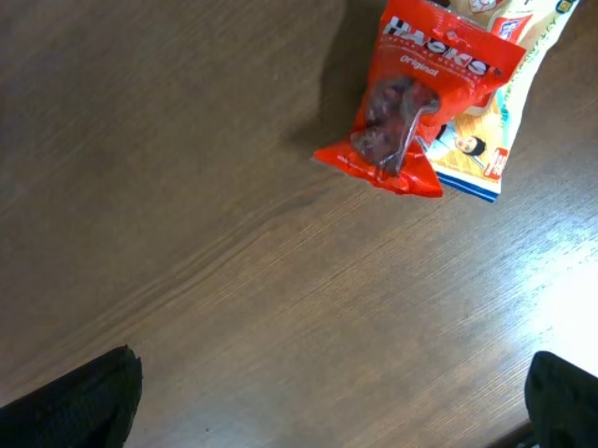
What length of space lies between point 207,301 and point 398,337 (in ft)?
0.642

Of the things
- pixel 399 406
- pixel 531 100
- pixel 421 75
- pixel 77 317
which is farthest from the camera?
pixel 77 317

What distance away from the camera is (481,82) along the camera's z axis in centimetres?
29.3

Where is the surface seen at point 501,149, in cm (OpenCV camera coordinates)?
(17.7, -6.5, 33.8)

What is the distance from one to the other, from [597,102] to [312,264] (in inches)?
12.06

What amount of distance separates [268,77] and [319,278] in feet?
0.652

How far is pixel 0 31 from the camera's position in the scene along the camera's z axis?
0.414 meters

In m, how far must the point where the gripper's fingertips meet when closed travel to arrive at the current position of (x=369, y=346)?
0.327

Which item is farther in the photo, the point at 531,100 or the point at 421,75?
the point at 531,100

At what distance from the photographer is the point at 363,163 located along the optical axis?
12.37 inches

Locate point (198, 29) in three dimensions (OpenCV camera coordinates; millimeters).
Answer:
(-94, -184, 388)

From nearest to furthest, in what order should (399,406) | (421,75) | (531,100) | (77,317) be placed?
(421,75), (531,100), (399,406), (77,317)

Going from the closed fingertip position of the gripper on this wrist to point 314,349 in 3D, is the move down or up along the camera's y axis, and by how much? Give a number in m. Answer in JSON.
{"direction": "down", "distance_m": 0.092}

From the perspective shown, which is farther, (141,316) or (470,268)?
(141,316)

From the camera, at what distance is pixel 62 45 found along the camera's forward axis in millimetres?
407

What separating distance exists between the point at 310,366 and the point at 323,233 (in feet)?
0.453

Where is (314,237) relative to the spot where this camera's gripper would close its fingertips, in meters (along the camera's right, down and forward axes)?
(0.009, -0.022, 0.302)

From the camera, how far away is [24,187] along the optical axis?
0.430m

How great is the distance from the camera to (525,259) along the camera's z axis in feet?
1.223

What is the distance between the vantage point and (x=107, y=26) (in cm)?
40.0

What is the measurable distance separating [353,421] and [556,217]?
0.942 ft

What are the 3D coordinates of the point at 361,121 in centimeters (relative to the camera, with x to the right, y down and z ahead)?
(5.3, -8.5, 33.2)

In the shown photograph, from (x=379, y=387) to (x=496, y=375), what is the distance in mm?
118

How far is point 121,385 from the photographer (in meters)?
0.091

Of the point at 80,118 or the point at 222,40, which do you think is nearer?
the point at 222,40

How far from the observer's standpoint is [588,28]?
34.2 centimetres

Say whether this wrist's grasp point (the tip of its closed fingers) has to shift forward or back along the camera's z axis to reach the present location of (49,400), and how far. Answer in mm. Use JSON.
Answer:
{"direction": "back", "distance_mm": 24}
